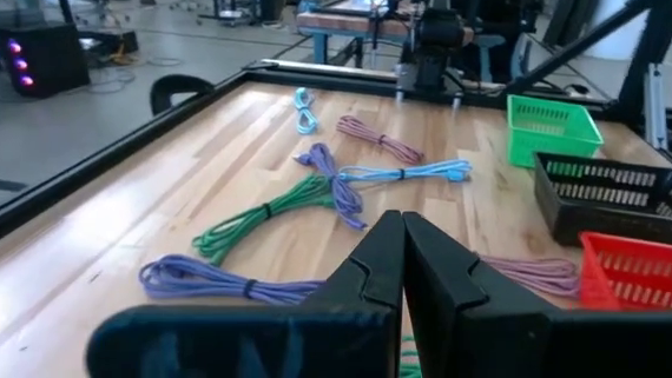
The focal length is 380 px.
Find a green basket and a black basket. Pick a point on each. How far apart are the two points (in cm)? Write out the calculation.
Green basket: at (544, 136), depth: about 51.1 cm
Black basket: at (619, 199), depth: about 45.1 cm
Difference across the image: about 10.3 cm
Depth difference = 51.1 - 45.1 = 6.0 cm
Distance = sqrt(difference across the image^2 + depth difference^2) = sqrt(10.3^2 + 6.0^2) = 11.9 cm
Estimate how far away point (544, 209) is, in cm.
41.0
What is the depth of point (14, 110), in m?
2.729
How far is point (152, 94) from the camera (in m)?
0.628
